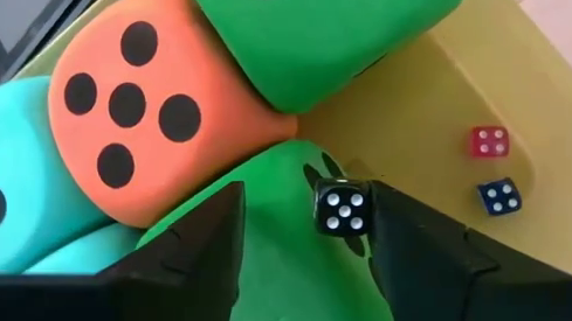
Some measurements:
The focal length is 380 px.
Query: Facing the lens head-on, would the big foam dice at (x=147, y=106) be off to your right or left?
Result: right
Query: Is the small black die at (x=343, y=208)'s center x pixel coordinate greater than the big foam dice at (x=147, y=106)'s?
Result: yes
